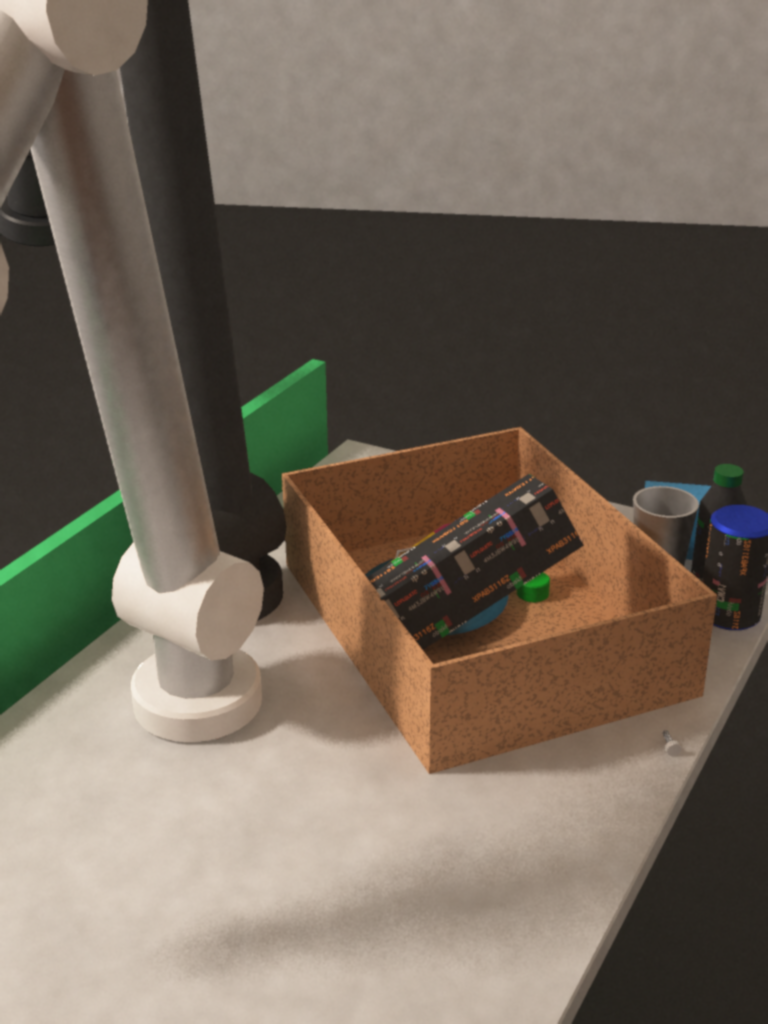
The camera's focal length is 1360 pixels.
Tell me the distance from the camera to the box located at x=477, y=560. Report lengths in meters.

1.31

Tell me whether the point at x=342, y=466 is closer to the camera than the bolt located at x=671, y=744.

No

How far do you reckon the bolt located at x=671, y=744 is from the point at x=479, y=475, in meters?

0.46

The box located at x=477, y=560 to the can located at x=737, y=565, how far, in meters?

0.30

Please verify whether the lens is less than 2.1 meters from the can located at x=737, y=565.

Yes

